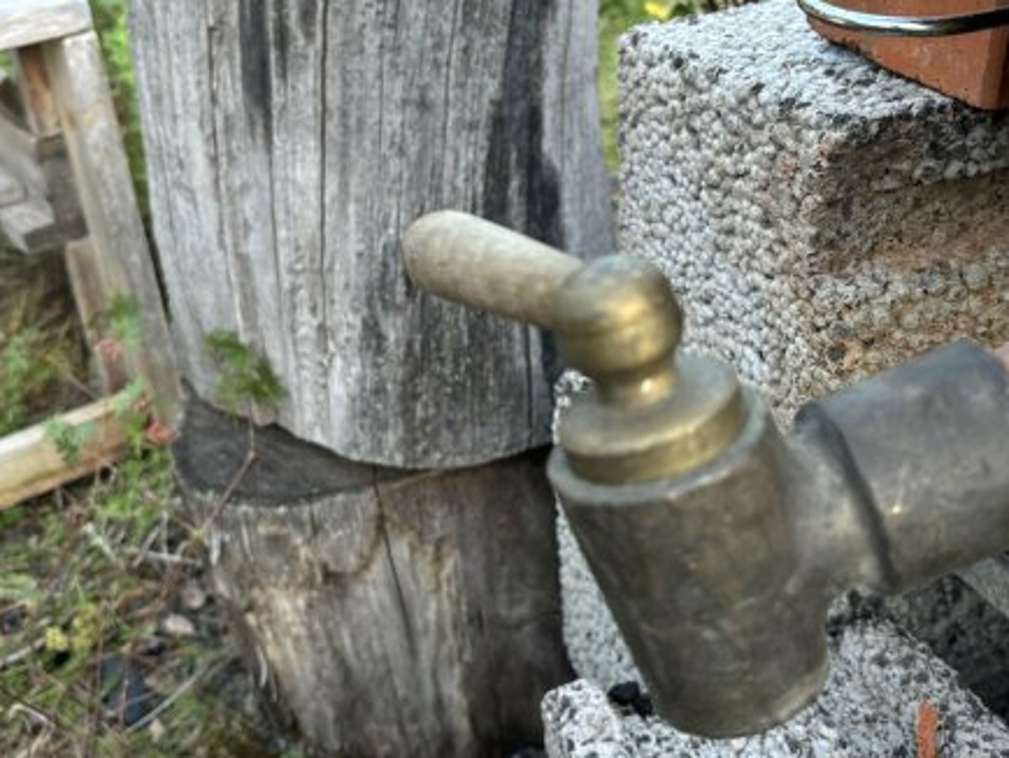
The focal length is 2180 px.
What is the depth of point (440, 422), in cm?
131.9
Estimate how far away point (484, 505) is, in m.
1.392
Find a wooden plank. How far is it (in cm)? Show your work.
Position in the image: (115, 210)
Edges: (68, 38), (170, 424)
Size in pixels = √((170 − 68)² + (424 − 38)²) = 399 px
True size ≈ 29.9 cm
Depth = focal length × true size / size in pixels = 2180 × 29.9 / 399 = 163.4 cm
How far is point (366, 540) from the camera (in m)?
1.365
